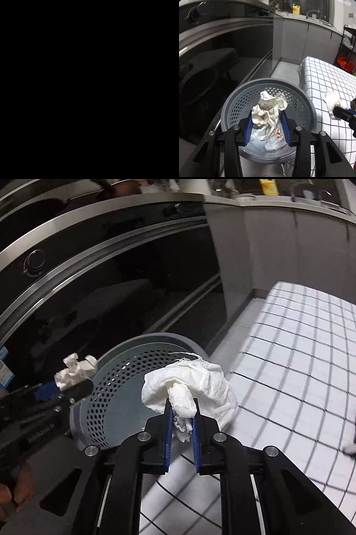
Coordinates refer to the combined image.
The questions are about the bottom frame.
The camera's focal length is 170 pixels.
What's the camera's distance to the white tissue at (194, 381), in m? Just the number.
0.135
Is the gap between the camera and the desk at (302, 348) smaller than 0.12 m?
Nope
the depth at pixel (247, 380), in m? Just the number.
0.231
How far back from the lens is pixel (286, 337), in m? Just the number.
0.266
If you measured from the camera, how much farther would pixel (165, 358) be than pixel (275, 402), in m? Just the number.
0.179
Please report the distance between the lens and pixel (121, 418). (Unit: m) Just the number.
0.381
